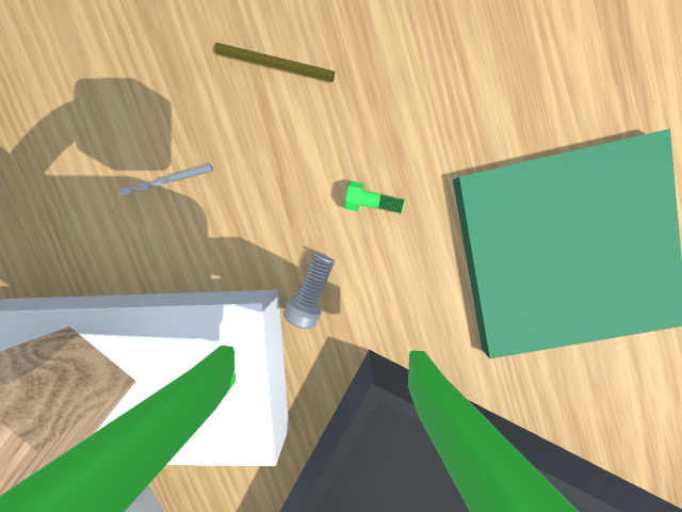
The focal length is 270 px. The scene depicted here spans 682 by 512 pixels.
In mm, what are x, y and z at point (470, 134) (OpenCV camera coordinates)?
(65, -61, 137)

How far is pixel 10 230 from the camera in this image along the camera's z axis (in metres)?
0.159

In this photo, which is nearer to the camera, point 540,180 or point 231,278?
point 540,180

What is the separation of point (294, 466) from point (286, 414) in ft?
0.125

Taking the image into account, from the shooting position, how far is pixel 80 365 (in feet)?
0.404

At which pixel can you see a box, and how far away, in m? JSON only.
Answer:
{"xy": [172, 348], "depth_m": 0.131}

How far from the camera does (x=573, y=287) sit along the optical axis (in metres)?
0.134

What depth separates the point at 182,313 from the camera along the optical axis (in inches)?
5.06

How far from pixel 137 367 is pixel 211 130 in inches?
4.95

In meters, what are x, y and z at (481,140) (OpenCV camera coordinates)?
(0.071, -0.058, 0.137)

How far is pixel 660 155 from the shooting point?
0.125m

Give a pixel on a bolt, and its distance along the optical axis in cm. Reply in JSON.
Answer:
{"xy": [309, 294], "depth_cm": 13.8}

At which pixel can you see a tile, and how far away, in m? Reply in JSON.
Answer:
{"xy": [573, 245], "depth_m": 0.132}

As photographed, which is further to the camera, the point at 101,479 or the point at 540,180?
the point at 540,180

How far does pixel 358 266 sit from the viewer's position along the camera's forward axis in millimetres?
149

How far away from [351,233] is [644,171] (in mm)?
139

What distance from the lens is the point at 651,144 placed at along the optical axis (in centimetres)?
12.4

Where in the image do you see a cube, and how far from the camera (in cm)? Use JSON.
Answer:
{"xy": [52, 400], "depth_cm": 10.7}

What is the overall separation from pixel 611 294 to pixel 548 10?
0.140 meters

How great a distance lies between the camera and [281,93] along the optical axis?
0.141 m
